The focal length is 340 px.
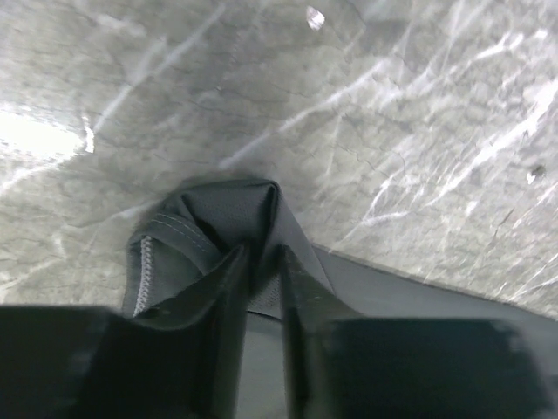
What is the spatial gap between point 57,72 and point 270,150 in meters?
0.079

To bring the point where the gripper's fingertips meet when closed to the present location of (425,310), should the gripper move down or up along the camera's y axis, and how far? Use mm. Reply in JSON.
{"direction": "down", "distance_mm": 52}

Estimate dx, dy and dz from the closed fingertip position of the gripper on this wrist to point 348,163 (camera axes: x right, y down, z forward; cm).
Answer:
(3.9, -4.0, 1.1)

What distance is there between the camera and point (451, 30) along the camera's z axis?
145 mm

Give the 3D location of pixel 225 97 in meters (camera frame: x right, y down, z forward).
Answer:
(-0.020, -0.043, 0.127)

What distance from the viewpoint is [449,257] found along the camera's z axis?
8.79 inches

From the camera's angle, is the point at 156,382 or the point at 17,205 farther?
the point at 17,205

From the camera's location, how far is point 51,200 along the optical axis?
12.4cm

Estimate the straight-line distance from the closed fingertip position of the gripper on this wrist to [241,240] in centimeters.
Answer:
1.3

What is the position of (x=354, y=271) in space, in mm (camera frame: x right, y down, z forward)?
(44, 34, 197)

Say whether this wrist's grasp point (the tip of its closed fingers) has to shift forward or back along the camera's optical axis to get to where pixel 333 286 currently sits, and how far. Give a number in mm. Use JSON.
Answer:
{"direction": "forward", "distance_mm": 47}

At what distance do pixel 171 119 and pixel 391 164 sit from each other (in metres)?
0.106

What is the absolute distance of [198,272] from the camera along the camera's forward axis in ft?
0.519

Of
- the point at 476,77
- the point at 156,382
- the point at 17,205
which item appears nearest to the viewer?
the point at 156,382

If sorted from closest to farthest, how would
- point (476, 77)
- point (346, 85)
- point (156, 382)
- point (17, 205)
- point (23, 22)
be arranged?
point (156, 382) → point (23, 22) → point (17, 205) → point (346, 85) → point (476, 77)

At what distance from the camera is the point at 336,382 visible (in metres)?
0.030

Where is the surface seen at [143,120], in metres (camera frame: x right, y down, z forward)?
(-0.048, -0.033, 0.122)

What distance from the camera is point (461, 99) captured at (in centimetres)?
16.5

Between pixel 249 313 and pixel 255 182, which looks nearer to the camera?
pixel 255 182

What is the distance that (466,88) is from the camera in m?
0.163

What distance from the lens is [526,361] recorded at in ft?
0.103

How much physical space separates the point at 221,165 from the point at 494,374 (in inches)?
4.82

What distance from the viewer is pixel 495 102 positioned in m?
0.173

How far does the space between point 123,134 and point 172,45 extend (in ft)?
0.116

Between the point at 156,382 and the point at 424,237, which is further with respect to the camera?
the point at 424,237

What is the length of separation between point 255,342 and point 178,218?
96 millimetres

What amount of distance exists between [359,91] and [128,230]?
11.3 cm
